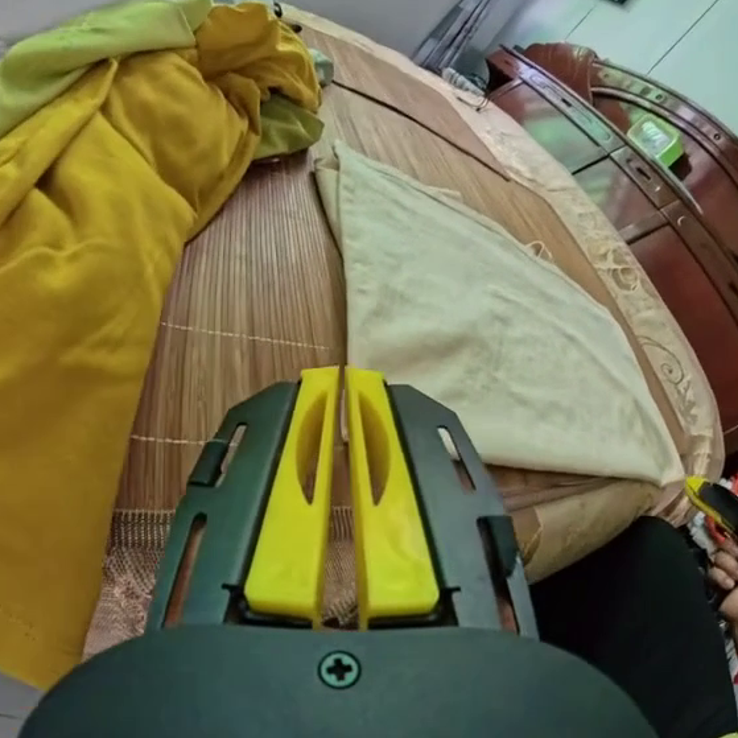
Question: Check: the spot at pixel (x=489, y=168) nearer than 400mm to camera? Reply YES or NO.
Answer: NO

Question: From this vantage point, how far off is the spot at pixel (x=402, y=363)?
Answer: 298mm

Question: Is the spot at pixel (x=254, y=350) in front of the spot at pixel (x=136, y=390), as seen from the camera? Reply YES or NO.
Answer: NO

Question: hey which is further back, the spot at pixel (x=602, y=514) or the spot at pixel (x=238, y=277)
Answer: The spot at pixel (x=602, y=514)

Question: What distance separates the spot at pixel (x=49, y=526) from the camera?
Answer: 103mm

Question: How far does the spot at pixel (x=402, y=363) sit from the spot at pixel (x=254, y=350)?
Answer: 117mm

